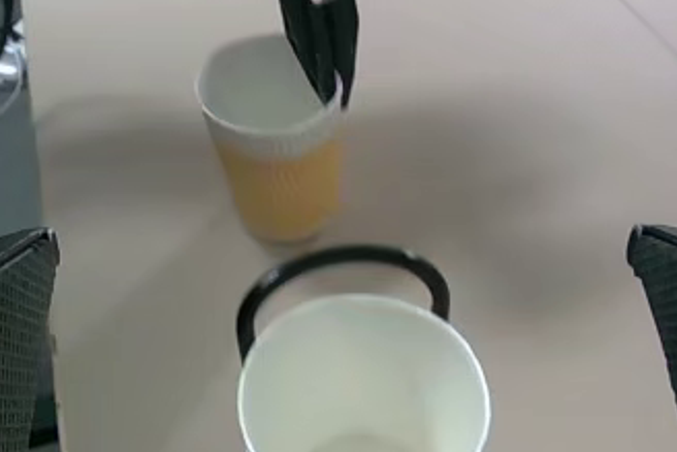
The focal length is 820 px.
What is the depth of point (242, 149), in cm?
37.4
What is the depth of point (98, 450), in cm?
34.9
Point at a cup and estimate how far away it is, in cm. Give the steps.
Location: (265, 174)
Endpoints: (251, 38), (316, 233)
Apparent size = √((316 − 251)² + (233 − 38)²) = 206 px
Actual size ≈ 10.4 cm
Distance from the camera = focal length × actual size ÷ apparent size = 820 × 10.4 ÷ 206 = 41.4 cm
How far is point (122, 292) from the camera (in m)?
0.41
